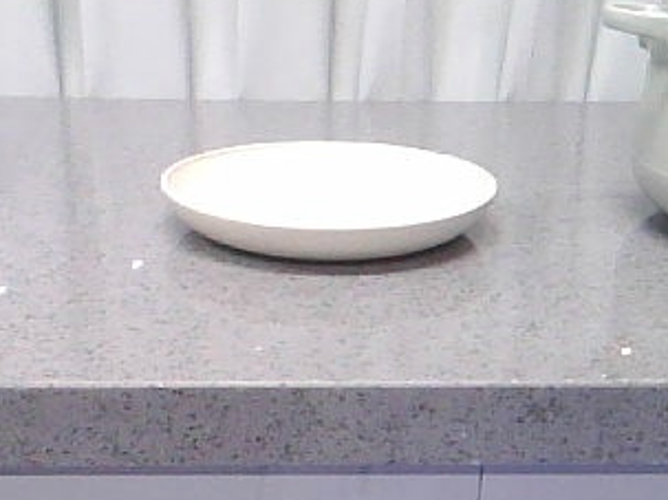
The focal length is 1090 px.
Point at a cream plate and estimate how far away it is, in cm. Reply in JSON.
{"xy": [322, 201], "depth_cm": 68.9}
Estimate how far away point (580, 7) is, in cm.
104.6
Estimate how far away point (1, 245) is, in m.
0.61
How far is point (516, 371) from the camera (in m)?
0.46
